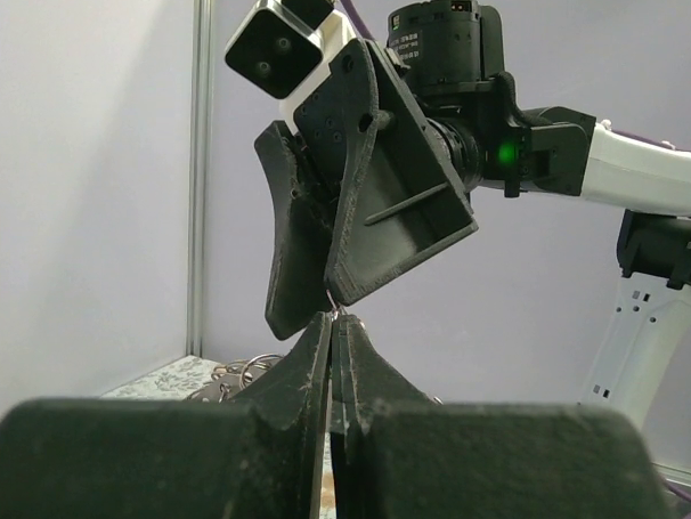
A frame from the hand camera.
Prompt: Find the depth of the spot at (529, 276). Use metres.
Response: Close to 0.767 meters.

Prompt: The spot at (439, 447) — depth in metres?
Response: Roughly 0.031 meters.

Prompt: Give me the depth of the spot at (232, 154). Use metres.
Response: Roughly 0.943 meters from the viewpoint.

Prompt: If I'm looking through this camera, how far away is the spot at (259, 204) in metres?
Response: Depth: 0.934 meters.

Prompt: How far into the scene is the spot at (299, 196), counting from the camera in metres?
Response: Roughly 0.211 meters from the viewpoint.

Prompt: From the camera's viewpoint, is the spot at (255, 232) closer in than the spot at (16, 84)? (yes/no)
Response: no

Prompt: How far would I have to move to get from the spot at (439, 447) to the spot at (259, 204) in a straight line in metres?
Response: Straight line: 0.932 meters.

